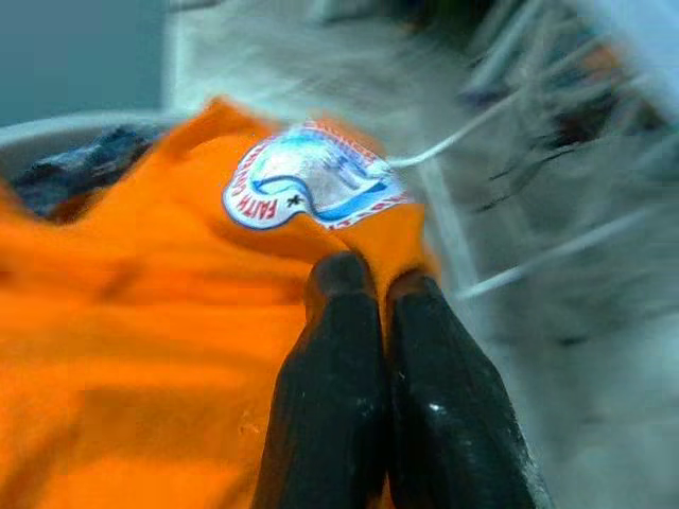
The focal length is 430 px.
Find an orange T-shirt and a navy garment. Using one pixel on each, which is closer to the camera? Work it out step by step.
Orange T-shirt: pixel (152, 313), depth ≈ 11.7 cm
Navy garment: pixel (59, 177), depth ≈ 22.1 cm
Compare the depths: 11.7 < 22.1
Closer: orange T-shirt
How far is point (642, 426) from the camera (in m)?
0.98
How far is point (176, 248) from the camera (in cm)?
12.4
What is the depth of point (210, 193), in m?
0.13
